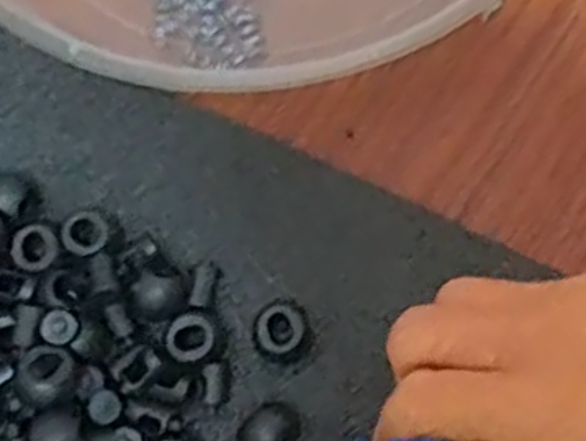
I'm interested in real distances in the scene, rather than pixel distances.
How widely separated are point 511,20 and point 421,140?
52 mm

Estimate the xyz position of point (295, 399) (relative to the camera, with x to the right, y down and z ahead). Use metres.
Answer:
(0.001, 0.053, 0.280)

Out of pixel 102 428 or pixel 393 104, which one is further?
pixel 393 104

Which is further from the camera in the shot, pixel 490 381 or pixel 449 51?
pixel 449 51

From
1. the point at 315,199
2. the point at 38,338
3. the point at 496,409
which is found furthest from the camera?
the point at 315,199

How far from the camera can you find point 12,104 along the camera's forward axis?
0.317m

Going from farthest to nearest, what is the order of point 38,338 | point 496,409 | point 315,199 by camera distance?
point 315,199 → point 38,338 → point 496,409

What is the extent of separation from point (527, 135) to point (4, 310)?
0.171 meters

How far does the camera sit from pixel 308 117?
312 mm

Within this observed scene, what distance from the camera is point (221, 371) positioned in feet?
0.913

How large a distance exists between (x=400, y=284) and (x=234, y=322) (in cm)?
5.1

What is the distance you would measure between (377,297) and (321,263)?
0.020 metres

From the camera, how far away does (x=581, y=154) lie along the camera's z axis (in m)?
0.300

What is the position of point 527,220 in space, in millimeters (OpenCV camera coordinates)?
(75, 0, 296)

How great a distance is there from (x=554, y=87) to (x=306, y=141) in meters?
0.084

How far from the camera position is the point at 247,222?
0.979 ft

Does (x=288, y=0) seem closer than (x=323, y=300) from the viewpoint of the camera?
No

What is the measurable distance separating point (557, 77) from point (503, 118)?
0.023 meters

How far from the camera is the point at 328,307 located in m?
0.287

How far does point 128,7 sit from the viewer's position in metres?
0.334

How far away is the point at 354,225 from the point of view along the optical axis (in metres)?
0.293

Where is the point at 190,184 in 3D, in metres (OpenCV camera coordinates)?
(-0.032, -0.011, 0.304)

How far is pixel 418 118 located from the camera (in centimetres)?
31.0
